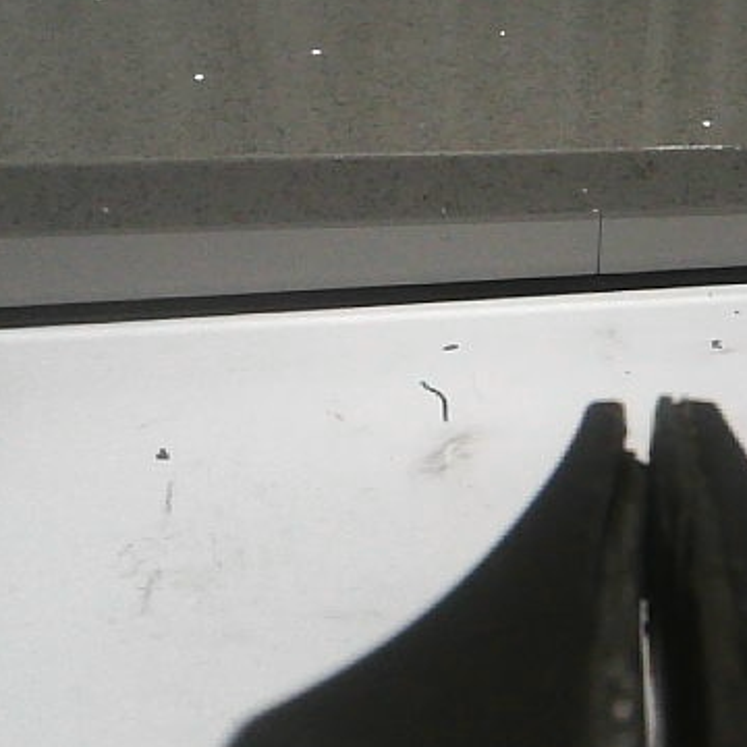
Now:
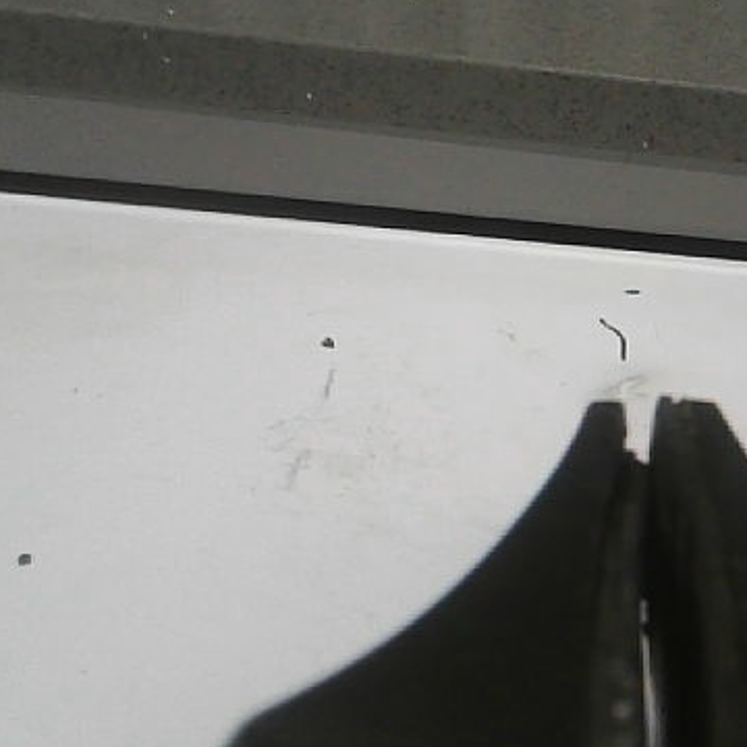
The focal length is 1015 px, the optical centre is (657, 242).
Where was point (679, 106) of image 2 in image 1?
[469, 173]
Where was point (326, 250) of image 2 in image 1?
[148, 352]
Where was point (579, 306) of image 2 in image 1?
[401, 371]
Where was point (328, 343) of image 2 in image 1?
[163, 455]
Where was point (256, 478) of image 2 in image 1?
[112, 608]
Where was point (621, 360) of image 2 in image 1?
[443, 421]
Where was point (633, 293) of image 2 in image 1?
[451, 348]
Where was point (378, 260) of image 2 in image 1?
[201, 355]
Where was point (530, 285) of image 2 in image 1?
[352, 357]
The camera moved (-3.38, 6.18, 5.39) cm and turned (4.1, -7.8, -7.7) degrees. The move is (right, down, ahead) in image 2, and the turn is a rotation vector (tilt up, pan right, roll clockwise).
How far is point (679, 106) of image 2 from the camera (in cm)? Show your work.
Match in image 1: (469, 173)
Lens distortion: small
Without the rotation = (469, 173) rotated by (-4.1, 7.8, 7.7) degrees = (615, 231)
Shift in y = 231 − 106 = 125 px
Pixels from centre = 231 − 242 = -11 px
Depth = (focal length × move down − pixels from centre × move ahead) ÷ shift = (1015 × 6.18 − (-11) × 5.39) ÷ 125 = (6272.7 − (-59.29)) ÷ 125 = 6331.99 ÷ 125 = 50.7 cm
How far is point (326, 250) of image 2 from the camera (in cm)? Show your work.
Match in image 1: (148, 352)
Lens distortion: small
Without the rotation = (148, 352) rotated by (-4.1, 7.8, 7.7) degrees = (293, 361)
Shift in y = 361 − 250 = 111 px
Pixels from centre = 361 − 242 = 119 px
Depth = (focal length × move down − pixels from centre × move ahead) ÷ shift = (1015 × 6.18 − 119 × 5.39) ÷ 111 = (6272.7 − 641.41) ÷ 111 = 5631.29 ÷ 111 = 50.7 cm
